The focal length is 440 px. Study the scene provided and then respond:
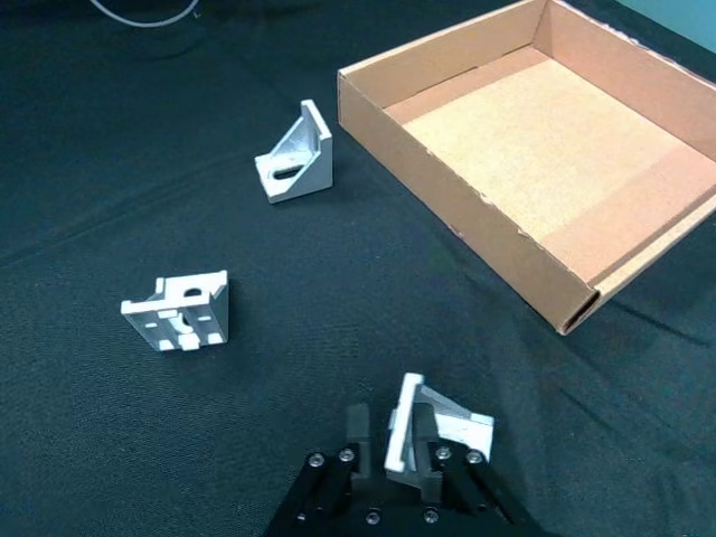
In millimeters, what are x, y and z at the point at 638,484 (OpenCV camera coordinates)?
(121, 93, 188)

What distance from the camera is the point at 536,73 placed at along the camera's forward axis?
35.1 cm

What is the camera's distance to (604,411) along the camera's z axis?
0.205 metres

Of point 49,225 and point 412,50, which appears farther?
point 412,50

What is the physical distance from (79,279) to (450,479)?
210 mm

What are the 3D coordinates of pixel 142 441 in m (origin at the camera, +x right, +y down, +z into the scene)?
(-0.093, 0.074, 0.189)

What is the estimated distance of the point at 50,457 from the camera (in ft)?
0.603

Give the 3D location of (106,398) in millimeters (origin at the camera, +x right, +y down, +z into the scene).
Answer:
(-113, 59, 198)

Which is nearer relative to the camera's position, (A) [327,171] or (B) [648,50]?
(A) [327,171]

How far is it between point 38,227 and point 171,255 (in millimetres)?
81

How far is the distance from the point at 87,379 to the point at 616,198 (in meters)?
0.314

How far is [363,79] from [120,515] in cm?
26.6

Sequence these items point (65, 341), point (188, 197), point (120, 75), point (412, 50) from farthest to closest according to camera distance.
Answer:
point (120, 75) > point (412, 50) > point (188, 197) > point (65, 341)

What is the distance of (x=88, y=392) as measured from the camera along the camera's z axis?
0.199 meters

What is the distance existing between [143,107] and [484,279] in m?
0.259

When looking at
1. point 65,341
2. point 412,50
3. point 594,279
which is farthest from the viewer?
point 412,50

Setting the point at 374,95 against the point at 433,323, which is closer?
the point at 433,323

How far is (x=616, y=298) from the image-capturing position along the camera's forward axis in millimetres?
240

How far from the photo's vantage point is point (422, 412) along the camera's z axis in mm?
149

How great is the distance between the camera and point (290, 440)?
0.192 m

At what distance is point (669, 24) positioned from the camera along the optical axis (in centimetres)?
40.6

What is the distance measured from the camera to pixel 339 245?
0.250 meters

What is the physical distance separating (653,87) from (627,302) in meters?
0.178
